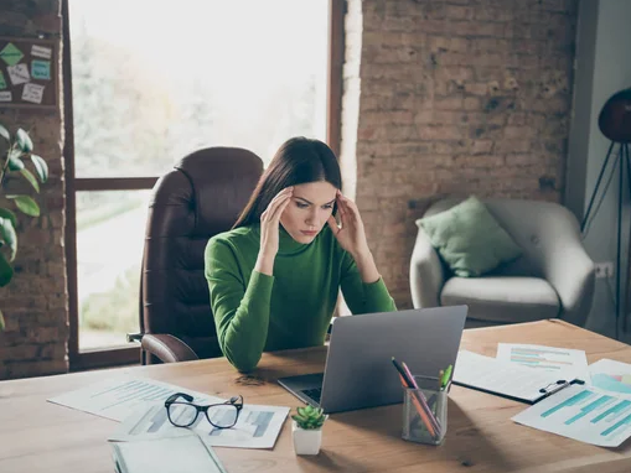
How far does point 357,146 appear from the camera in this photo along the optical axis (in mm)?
4177

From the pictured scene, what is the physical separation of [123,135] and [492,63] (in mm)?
2028

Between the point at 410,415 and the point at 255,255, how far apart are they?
0.80 metres

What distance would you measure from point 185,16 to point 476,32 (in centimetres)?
157

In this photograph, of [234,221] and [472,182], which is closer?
[234,221]

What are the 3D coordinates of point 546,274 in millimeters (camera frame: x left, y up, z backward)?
(-1152, -189, -3988)

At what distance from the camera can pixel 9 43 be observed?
11.2ft

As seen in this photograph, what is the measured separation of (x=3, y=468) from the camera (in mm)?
1285

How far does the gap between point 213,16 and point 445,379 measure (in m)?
2.99

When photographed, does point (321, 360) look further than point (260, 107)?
No

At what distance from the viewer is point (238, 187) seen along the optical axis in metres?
2.45

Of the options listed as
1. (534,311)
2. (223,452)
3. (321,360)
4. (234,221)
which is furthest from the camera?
(534,311)

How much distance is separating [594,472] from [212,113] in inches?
120

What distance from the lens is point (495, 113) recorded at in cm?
447

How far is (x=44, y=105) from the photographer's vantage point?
11.5 ft

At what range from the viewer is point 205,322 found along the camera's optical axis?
7.86ft

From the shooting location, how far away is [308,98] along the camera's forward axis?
428cm

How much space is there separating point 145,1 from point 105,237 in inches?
45.1

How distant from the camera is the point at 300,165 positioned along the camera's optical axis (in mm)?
2033

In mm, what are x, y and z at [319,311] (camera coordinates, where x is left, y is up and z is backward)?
(-10, -198, -2119)

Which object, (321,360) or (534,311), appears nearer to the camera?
(321,360)

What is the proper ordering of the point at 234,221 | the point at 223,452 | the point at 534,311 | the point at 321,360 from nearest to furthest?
the point at 223,452, the point at 321,360, the point at 234,221, the point at 534,311

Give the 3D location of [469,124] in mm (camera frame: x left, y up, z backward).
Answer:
(-850, 620, -4426)
